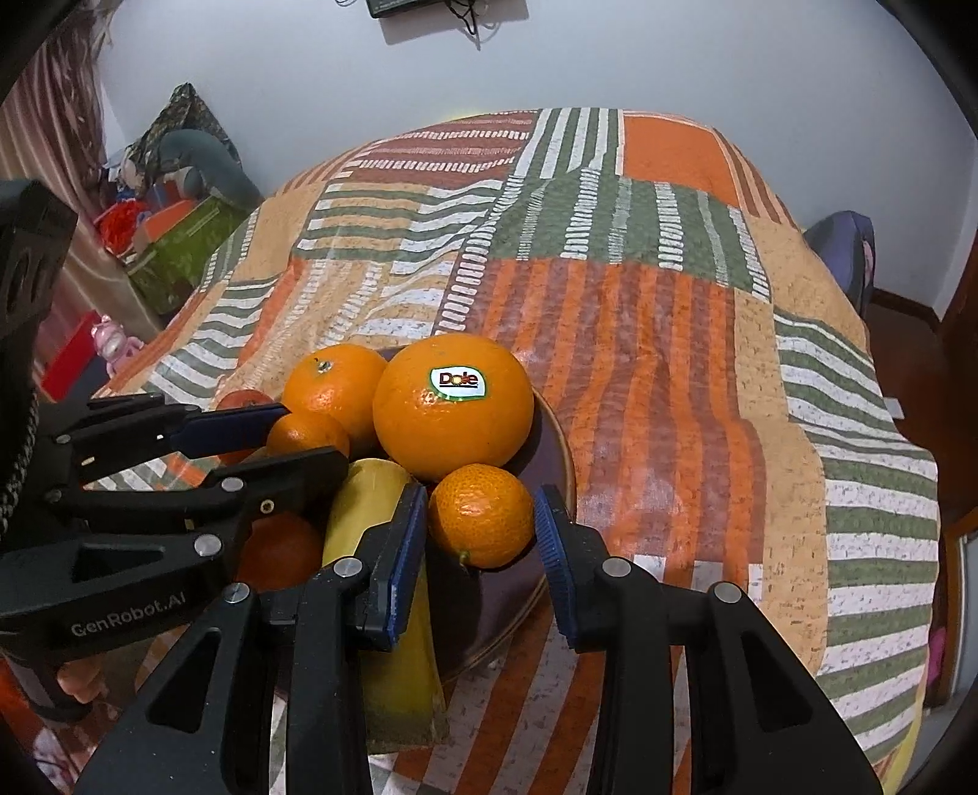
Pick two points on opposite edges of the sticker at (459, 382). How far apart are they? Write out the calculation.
True span ≈ 1.9 cm
Edges: (431, 385), (485, 381)
Span in the image = √((485 − 431)² + (385 − 381)²) = 54 px
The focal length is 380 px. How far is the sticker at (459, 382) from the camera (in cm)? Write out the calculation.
Depth = focal length × true span ÷ span in the image = 380 × 1.9 ÷ 54 = 13.4 cm
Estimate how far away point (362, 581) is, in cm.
7.4
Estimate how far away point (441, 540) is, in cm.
12.0
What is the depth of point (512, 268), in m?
0.24
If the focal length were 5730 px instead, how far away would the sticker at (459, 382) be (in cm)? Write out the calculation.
Depth = focal length × true span ÷ span in the image = 5730 × 1.9 ÷ 54 = 201.6 cm
